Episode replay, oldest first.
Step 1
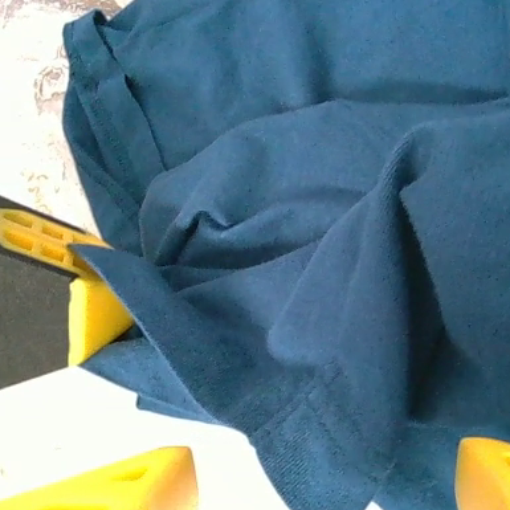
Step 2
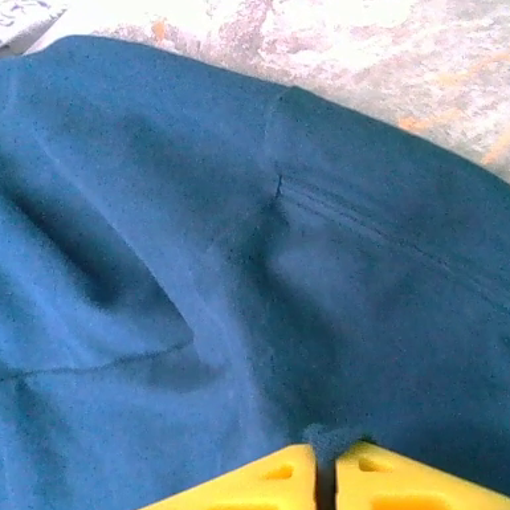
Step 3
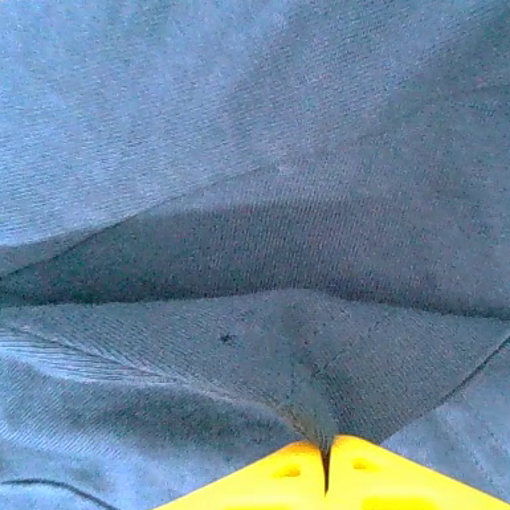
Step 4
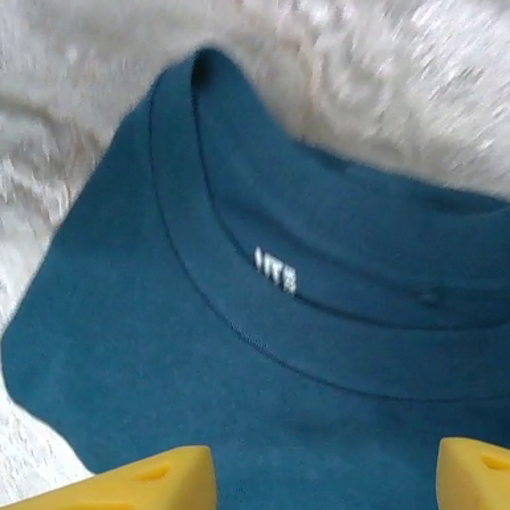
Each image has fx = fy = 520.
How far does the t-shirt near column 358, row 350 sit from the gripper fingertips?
8.3 centimeters
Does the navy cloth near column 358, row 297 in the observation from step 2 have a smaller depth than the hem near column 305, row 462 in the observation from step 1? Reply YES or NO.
NO
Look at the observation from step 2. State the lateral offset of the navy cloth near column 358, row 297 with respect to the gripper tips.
1.0 centimeters right
